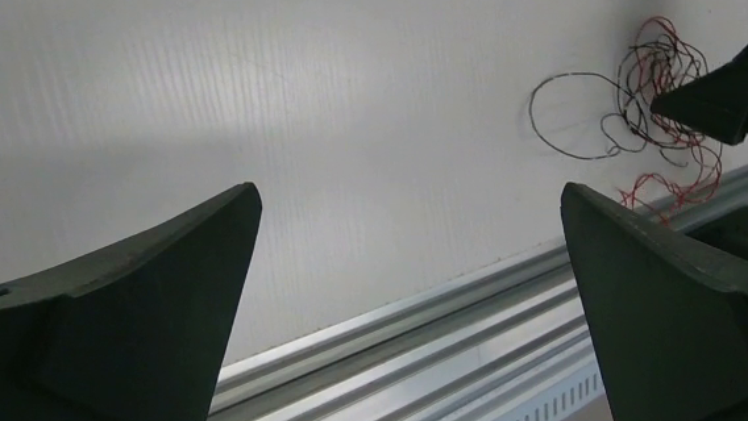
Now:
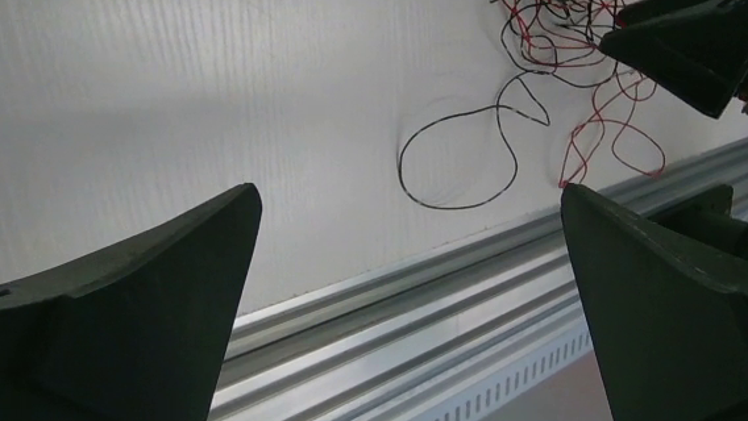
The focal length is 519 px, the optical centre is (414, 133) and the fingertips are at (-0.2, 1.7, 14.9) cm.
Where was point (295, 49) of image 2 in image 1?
[310, 106]
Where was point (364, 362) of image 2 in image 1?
[390, 392]
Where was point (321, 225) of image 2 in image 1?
[342, 261]
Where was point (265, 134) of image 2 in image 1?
[283, 180]
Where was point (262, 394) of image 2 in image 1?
out of view
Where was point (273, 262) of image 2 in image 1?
[298, 297]
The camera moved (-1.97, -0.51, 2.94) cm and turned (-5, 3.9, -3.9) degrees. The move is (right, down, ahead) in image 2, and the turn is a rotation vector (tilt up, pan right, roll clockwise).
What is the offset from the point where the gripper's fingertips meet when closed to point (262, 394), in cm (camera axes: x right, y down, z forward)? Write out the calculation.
Match in image 1: out of view, so can't triangulate
Depth by eye: about 30.5 cm
Right of the camera: about -9.0 cm
Down from the camera: about 15.5 cm
From the fingertips = (right, down, depth) - fingertips = (-9.0, 15.5, 30.5) - (-0.2, 1.7, 14.9) = (-8.8, 13.8, 15.6) cm
Would closing now pinch that exact spot? no
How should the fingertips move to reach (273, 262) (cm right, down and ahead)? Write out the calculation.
Match in image 1: (298, 297)
Lens distortion: small
With the camera's turn undone = (298, 297) rotated by (5, -3.9, 3.9) degrees = (254, 242)
Parallax in y = 242 - 262 = -20 px
Pixels from centre = 242 - 133 = 109 px
Depth = (focal length * move down - pixels from centre * move ahead) / parallax = (519 * (-0.51) - 109 * 2.94) / (-20) = (-264.69 - 320.46) / (-20) = -585.15 / (-20) = 29.3 cm
Right of the camera = (x - centre x) * depth / focal length = (273 - 414) * 29.3 / 519 = -8.0 cm
Down from the camera = (y - centre y) * depth / focal length = (262 - 133) * 29.3 / 519 = 7.3 cm
From the fingertips = (right, down, depth) - fingertips = (-8.0, 7.3, 29.3) - (-0.2, 1.7, 14.9) = (-7.8, 5.6, 14.4) cm
Would closing now pinch that exact spot? no
